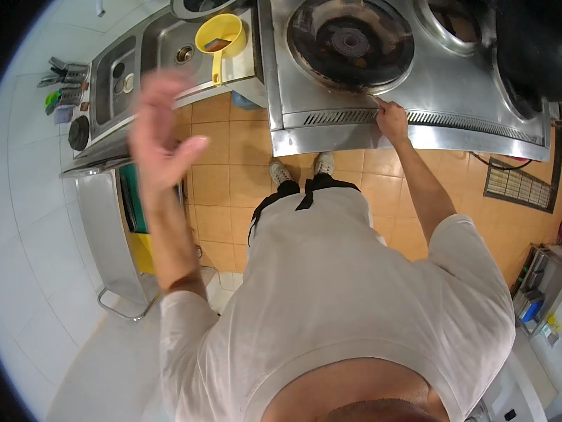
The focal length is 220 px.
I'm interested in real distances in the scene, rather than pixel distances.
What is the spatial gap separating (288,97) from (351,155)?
0.876 m

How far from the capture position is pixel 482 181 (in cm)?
117.5

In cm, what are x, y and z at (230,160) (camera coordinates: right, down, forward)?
(-35.6, -35.2, 144.8)

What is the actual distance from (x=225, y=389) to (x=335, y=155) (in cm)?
134.4

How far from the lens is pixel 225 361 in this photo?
17.6 cm

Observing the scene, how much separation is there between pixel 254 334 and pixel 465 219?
1.152 ft

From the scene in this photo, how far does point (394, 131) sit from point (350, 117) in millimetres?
174

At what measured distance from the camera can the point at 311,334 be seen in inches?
6.78

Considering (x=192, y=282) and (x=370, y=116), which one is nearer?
(x=192, y=282)

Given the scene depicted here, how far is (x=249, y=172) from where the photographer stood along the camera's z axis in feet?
4.730

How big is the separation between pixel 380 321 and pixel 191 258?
309mm

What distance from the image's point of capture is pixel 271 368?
15.4 cm

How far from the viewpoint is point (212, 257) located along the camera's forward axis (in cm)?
172.6

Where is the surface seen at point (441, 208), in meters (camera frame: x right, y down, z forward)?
(0.323, -0.008, 0.350)

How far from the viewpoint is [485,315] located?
0.124 m

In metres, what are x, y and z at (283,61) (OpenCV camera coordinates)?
(-0.003, -0.454, 0.546)

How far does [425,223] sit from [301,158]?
3.593 ft

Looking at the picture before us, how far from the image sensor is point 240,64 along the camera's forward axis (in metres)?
0.593

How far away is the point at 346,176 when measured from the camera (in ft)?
4.411
